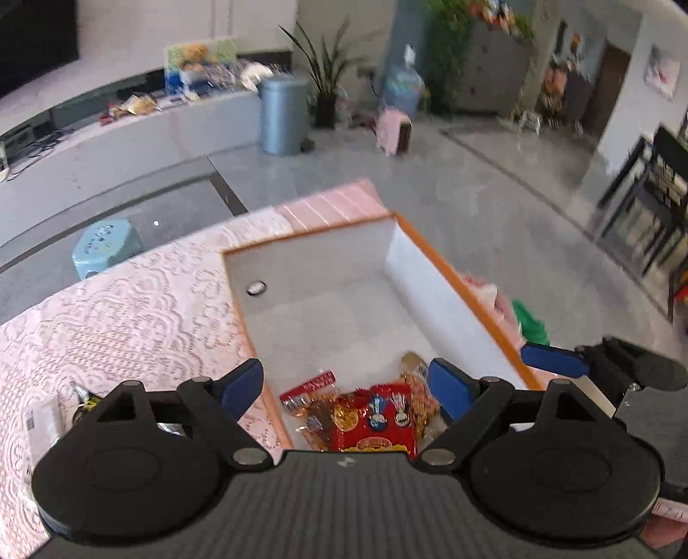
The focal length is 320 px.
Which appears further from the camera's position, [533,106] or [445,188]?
[533,106]

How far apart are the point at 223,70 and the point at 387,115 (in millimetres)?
922

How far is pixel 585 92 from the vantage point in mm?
3335

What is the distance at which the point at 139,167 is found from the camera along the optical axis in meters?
1.251

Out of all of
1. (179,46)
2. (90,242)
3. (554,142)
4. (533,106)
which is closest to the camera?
(90,242)

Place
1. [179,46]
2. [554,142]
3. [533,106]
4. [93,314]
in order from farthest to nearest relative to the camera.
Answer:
[533,106]
[554,142]
[179,46]
[93,314]

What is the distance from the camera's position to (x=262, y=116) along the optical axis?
1.415 metres

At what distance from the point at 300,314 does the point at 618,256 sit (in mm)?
2016

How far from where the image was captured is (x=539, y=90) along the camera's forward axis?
3.235 meters

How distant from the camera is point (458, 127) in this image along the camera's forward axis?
2252mm

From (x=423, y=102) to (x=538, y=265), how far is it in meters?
1.807

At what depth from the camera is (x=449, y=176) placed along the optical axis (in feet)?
5.282

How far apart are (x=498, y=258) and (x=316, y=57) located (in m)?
1.478

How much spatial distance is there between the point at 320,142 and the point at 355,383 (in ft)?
5.328

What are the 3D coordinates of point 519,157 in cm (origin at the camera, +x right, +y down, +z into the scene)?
(134.7, -102.7, 207.8)

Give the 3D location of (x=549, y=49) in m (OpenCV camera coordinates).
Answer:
(2.745, -3.243, 2.724)

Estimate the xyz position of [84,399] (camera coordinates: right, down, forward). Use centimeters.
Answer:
(-26.0, 10.9, 22.7)

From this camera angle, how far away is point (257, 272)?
1.082ft

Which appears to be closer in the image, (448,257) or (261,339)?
(261,339)

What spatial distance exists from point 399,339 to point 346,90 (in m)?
2.150

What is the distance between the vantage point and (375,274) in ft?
1.469

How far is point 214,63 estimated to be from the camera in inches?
50.03

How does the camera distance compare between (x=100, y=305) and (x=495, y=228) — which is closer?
(x=100, y=305)
